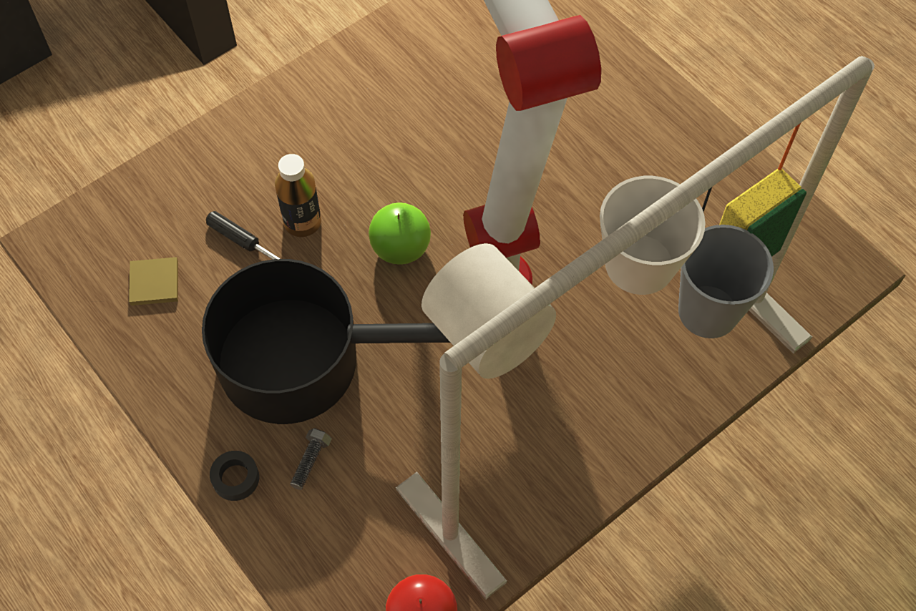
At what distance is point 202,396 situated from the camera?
1.448m

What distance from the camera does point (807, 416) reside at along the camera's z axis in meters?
2.461

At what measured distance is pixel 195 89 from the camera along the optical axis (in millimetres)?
2831

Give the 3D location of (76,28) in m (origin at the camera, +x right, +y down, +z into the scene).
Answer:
(-0.901, -0.654, 2.913)

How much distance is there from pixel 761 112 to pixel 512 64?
194.0 cm

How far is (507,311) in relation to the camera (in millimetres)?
982

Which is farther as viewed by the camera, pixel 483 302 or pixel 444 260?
pixel 444 260

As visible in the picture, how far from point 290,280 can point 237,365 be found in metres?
0.118

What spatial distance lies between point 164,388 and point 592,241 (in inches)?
21.84

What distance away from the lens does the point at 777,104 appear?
9.257 ft

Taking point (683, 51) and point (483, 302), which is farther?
point (683, 51)

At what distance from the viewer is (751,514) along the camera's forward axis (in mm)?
2365

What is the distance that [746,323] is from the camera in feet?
4.912

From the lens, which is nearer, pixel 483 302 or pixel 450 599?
pixel 483 302

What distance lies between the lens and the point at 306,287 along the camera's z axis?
147.2 cm

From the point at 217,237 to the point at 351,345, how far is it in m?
0.275

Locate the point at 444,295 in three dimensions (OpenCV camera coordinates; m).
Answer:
(-0.011, -0.009, 1.025)
